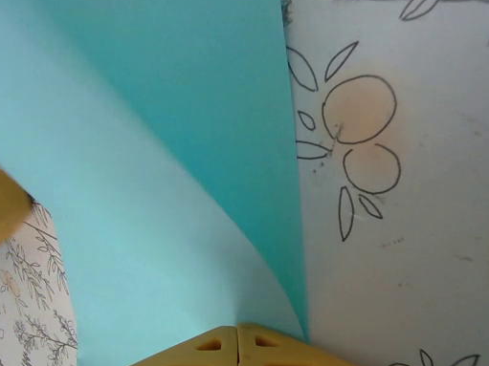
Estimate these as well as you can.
Vertically, in the tool's frame, how far is it from the tool tip's line to the paper located at (164,269)?
Up by 12 mm

How should I move, left or right, to get my gripper in line with the paper located at (164,269)?
Left

Does the TCP fall short of the paper located at (164,269) after 30 mm along its heading?
No

